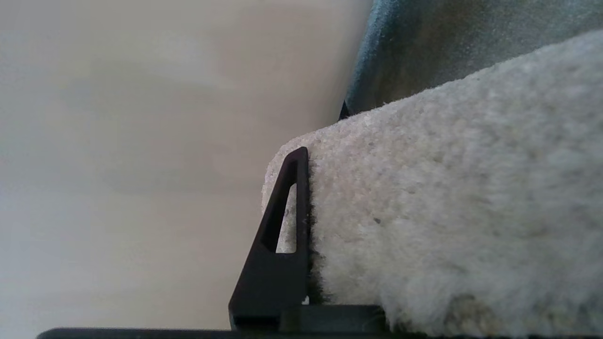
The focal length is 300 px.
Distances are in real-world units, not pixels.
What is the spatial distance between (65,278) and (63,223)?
0.312 ft

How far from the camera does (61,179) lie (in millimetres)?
199

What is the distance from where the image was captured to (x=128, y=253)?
283 mm

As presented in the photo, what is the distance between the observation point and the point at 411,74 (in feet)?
1.224

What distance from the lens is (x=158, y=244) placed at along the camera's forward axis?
28.6 centimetres

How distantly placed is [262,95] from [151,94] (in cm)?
6.5

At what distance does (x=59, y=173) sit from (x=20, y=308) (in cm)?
21.4

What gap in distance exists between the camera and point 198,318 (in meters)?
0.467

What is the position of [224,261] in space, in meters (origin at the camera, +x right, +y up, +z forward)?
(-0.092, -0.104, 0.350)

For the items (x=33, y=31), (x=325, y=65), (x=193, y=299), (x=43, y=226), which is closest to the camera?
(x=33, y=31)

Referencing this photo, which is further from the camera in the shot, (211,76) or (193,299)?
(193,299)

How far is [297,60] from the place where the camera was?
18.1cm

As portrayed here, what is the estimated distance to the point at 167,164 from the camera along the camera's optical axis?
21.5 centimetres

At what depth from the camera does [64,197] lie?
8.37 inches

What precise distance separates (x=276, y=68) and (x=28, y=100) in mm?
133

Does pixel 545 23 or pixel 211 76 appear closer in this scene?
pixel 211 76

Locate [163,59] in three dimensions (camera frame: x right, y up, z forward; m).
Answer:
(-0.074, 0.059, 0.159)

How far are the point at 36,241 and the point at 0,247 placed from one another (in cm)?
2.3

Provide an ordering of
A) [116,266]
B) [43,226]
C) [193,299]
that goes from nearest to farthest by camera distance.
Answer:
1. [43,226]
2. [116,266]
3. [193,299]

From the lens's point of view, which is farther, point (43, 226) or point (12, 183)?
point (43, 226)

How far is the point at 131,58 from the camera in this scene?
0.507 ft

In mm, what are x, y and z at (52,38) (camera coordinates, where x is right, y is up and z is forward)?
(-116, 61, 139)

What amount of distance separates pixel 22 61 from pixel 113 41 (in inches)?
1.70
